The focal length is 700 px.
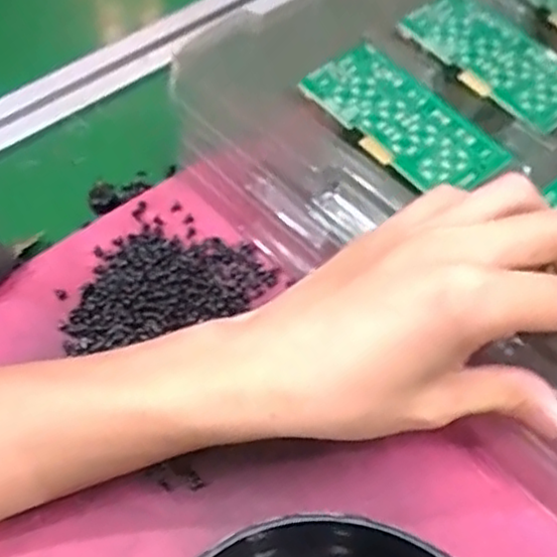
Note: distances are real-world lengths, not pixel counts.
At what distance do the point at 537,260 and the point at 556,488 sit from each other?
11.2 cm

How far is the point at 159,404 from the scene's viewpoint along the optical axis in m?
0.245

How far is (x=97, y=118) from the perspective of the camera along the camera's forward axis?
0.439 meters

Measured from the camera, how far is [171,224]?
1.261 feet

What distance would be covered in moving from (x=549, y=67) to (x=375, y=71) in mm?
86

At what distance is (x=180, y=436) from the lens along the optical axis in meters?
0.251

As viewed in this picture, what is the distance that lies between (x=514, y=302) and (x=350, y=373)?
56 mm

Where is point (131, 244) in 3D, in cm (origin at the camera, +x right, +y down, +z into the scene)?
(-7.8, -1.7, 37.1)

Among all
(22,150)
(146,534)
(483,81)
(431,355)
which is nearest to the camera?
(431,355)

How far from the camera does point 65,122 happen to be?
0.436m

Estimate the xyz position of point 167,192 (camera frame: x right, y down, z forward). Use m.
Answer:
(-0.062, -0.046, 0.398)

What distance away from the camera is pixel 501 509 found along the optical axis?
0.307 metres

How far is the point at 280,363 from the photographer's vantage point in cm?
24.7

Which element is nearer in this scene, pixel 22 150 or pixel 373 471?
pixel 373 471

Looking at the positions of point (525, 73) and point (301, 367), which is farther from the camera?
point (525, 73)

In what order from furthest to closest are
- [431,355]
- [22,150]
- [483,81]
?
1. [22,150]
2. [483,81]
3. [431,355]

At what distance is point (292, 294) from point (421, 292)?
0.055 m

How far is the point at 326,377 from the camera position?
0.797ft

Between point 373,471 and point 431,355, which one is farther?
point 373,471

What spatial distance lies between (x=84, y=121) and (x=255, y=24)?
4.47 inches

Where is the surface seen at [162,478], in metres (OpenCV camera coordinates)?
(-0.051, 0.088, 0.298)

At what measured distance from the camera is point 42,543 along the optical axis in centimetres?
27.5
